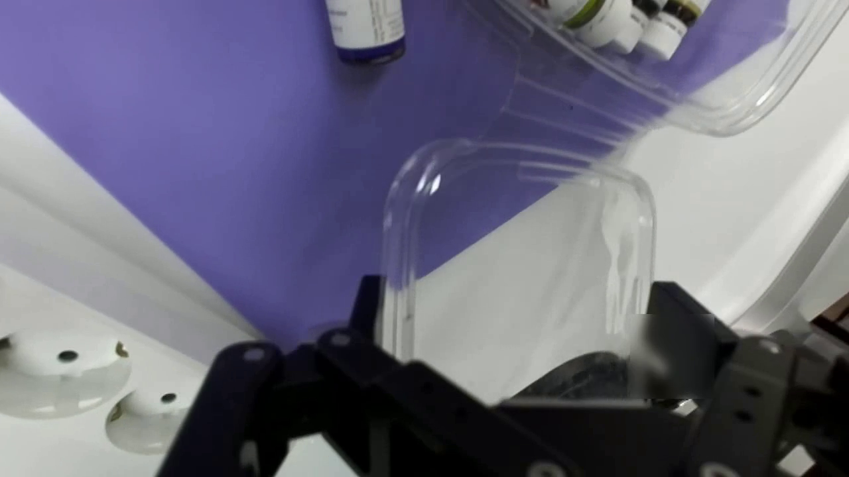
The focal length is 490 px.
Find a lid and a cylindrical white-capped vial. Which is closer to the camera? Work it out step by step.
Lid: at (520, 220), depth ≈ 26.6 cm
Cylindrical white-capped vial: at (367, 20), depth ≈ 15.0 cm
Compare the depths: 15.0 < 26.6
Closer: cylindrical white-capped vial
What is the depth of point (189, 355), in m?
0.17
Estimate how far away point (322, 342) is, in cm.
11.4
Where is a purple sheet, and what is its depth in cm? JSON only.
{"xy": [246, 138], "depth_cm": 17.7}
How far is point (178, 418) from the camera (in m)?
0.20
